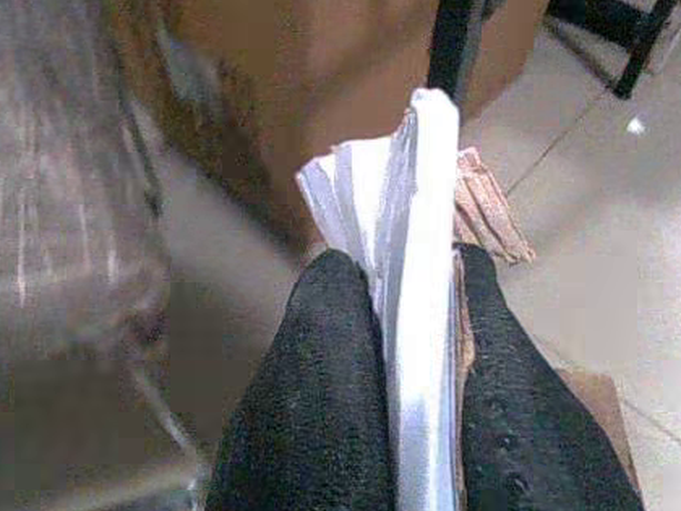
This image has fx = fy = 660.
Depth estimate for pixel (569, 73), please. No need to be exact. roughly 39 in
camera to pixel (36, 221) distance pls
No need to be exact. roughly 14 in
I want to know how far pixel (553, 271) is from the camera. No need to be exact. roughly 32 in
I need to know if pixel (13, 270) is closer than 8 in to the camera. no
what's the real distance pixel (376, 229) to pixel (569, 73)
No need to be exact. roughly 39 in
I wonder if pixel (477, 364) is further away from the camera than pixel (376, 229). no
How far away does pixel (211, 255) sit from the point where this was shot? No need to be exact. roughly 32 in
